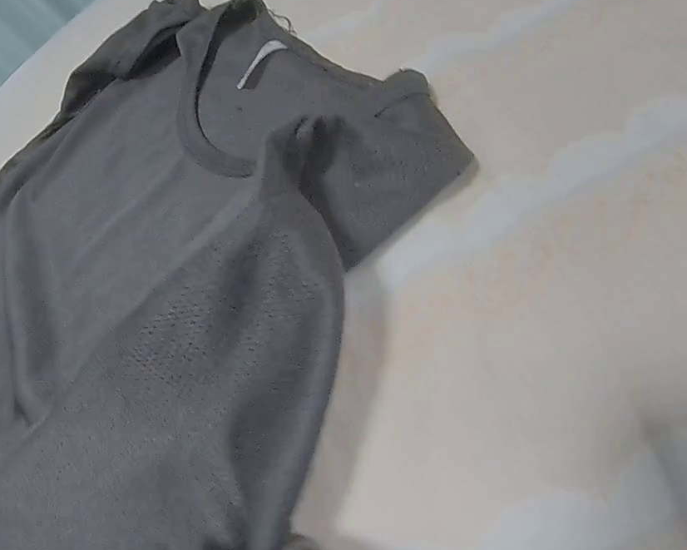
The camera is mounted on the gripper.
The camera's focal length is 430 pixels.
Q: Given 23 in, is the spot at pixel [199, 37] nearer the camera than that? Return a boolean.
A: true
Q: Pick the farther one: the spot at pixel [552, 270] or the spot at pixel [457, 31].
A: the spot at pixel [457, 31]
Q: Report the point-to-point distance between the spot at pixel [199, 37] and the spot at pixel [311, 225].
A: 8.0 in
